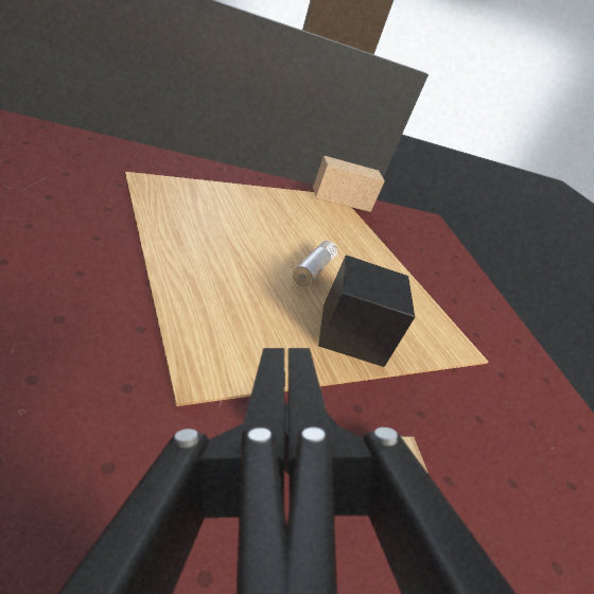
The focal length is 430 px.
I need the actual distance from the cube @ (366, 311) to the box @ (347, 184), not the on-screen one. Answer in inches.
11.7
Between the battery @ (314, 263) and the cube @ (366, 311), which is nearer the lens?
cube
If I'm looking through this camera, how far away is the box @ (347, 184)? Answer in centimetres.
57.2
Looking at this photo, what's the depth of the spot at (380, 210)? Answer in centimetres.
62.5
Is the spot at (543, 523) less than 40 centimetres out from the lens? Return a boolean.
True
